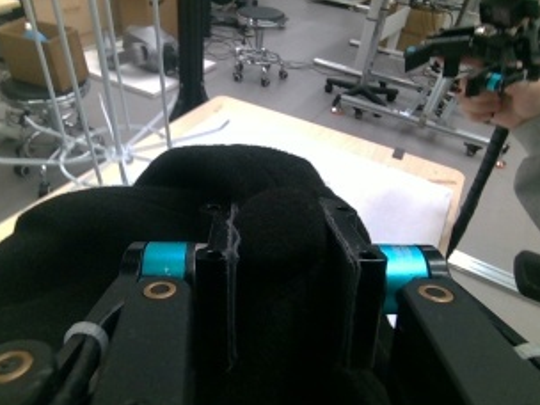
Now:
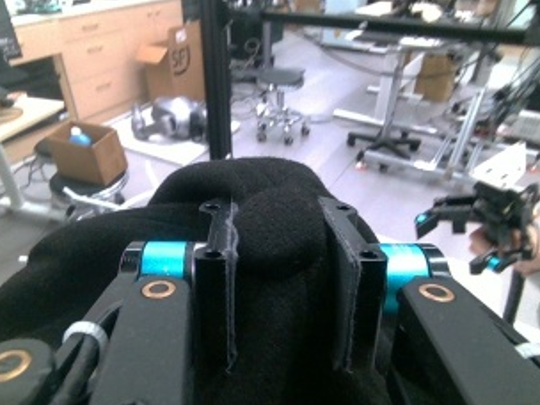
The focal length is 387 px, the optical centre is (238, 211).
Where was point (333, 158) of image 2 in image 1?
[309, 102]
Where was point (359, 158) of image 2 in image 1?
[335, 104]
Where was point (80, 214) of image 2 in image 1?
[37, 130]
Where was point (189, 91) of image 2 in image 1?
[164, 24]
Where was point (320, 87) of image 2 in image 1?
[302, 37]
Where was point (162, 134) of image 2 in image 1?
[132, 63]
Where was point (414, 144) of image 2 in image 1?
[391, 95]
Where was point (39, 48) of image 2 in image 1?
out of view
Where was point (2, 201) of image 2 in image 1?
out of view
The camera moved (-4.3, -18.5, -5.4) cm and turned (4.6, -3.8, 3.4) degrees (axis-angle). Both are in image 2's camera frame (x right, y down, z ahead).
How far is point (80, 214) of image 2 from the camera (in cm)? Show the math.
Match in image 1: (37, 130)
Lens distortion: small
With the camera's turn undone = (37, 130) rotated by (-4.6, 3.8, -3.4) degrees = (67, 175)
Disparity in y = 175 − 214 = -39 px
Pixels from centre = 175 − 211 = -36 px
Depth = (focal length × move down − pixels from centre × move ahead) / disparity = (387 × (-18.5) − (-36) × (-5.4)) / (-39) = (-7159.5 − 194.4) / (-39) = -7353.9 / (-39) = 188.6 cm
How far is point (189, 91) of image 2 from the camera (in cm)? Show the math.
Match in image 1: (164, 24)
Lens distortion: small
With the camera's turn undone = (164, 24) rotated by (-4.6, 3.8, -3.4) degrees = (183, 66)
Disparity in y = 66 − 91 = -25 px
Pixels from centre = 66 − 211 = -145 px
Depth = (focal length × move down − pixels from centre × move ahead) / disparity = (387 × (-18.5) − (-145) × (-5.4)) / (-25) = (-7159.5 − 783) / (-25) = -7942.5 / (-25) = 317.7 cm
